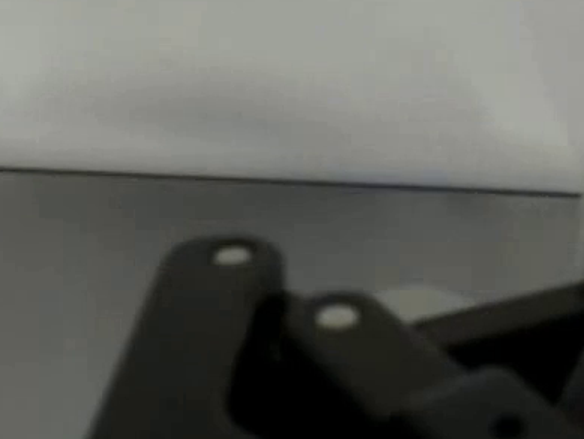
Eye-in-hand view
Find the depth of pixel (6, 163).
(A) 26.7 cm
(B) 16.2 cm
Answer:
(A) 26.7 cm
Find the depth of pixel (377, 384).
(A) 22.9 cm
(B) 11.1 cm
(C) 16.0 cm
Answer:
(B) 11.1 cm
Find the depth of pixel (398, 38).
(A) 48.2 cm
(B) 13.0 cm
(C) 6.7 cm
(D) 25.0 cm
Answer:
(D) 25.0 cm
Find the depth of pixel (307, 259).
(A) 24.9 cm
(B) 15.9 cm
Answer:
(A) 24.9 cm
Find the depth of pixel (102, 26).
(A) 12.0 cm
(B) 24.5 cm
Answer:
(B) 24.5 cm
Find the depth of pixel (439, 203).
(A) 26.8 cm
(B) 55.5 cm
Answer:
(A) 26.8 cm
